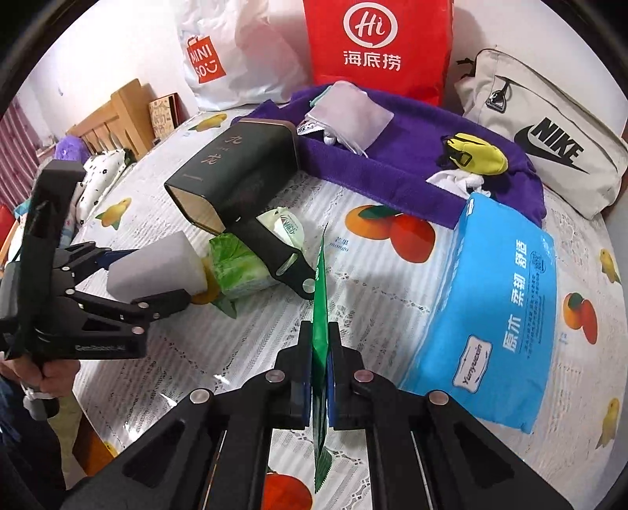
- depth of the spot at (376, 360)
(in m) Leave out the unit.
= 0.154
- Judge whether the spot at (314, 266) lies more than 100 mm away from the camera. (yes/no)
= yes
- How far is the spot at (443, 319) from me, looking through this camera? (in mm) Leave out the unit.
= 111
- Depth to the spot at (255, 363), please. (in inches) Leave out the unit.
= 6.2
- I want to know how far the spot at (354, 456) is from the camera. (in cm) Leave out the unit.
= 11.9
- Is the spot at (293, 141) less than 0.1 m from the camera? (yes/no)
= no
